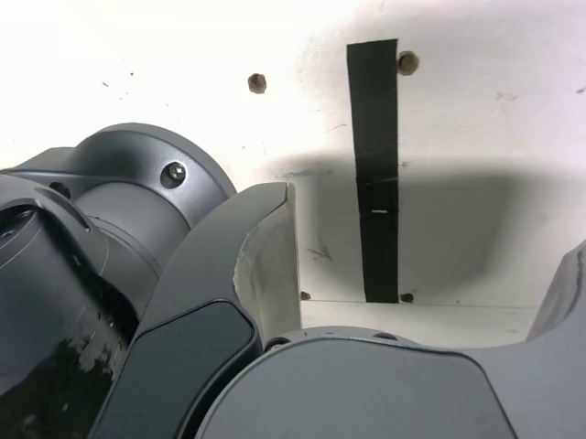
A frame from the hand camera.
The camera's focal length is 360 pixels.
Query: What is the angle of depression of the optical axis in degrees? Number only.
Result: 53
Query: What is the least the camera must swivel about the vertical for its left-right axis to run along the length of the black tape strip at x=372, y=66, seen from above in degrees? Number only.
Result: 81
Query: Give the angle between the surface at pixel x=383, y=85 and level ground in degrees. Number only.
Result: 0
